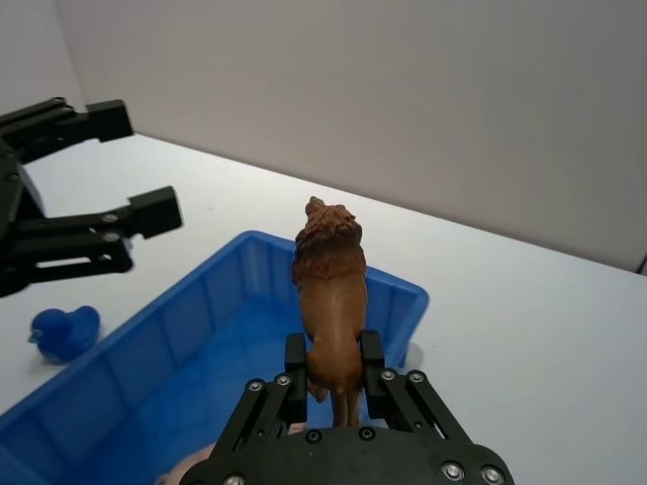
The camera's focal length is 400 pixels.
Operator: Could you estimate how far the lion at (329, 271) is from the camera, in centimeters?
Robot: 17
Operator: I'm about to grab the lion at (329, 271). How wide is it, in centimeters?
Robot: 3
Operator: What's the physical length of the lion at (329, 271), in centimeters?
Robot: 8
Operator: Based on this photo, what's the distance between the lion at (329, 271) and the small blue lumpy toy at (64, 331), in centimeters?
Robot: 26
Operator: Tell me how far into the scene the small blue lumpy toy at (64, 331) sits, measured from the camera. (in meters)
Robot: 0.32
